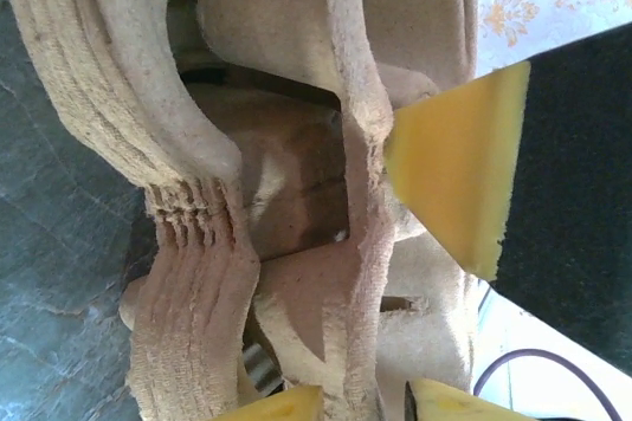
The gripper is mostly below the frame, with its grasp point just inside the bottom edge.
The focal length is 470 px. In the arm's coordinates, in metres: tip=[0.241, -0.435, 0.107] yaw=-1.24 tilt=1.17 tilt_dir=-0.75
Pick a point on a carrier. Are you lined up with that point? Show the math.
Carrier: at (193, 291)
Where the gripper would land if it went straight down: (92, 355)
Gap right in the image ≈ -0.010 m (measured in the arm's xy plane; from this camera angle, the point appears right of the landing spot)
Gap up in the image ≈ 0.023 m
Image right, in the arm's axes = (cos(yaw), sin(yaw)) = (cos(-1.24), sin(-1.24)) = (0.325, -0.946)
Image up, in the arm's axes = (-sin(yaw), cos(yaw)) = (0.946, 0.325)
Move = gap right × image right + gap up × image up = -0.010 × (0.325, -0.946) + 0.023 × (0.946, 0.325) = (0.019, 0.017) m
Target = tip + move = (0.241, -0.435) + (0.019, 0.017) = (0.260, -0.418) m
Distance to move = √(0.019² + 0.017²) = 0.025 m
Lined up (within 0.02 m)? 0.025 ≥ 0.02, so no
